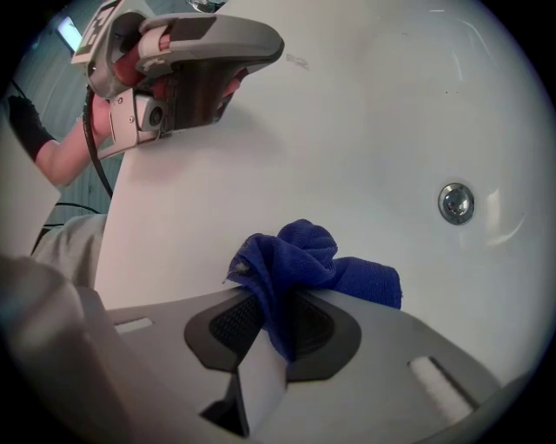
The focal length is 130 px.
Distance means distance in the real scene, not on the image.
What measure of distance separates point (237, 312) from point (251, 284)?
0.075 ft

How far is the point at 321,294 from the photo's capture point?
0.267 ft

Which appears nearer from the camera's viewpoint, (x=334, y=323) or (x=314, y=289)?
(x=334, y=323)

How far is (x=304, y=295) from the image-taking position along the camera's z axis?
84 millimetres

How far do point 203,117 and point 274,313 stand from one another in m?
0.185

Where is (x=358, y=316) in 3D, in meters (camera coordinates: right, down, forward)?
(0.043, 0.048, 0.053)

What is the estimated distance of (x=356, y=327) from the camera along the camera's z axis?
4.7 cm

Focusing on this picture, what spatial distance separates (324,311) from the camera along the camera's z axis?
0.063 meters

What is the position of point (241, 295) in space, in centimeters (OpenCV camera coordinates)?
(-2.2, 5.0, 8.3)

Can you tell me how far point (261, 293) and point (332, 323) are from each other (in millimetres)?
53

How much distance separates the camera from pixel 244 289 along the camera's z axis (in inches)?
3.60

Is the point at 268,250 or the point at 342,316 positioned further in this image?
the point at 268,250

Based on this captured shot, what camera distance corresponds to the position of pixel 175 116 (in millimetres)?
88

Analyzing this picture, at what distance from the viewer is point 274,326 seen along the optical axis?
0.308ft

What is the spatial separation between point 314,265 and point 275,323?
0.192 feet

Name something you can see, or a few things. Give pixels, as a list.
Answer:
- cloth (317, 259)
- fitting (456, 202)

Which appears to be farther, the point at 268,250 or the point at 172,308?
the point at 268,250

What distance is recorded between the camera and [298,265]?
0.316 ft
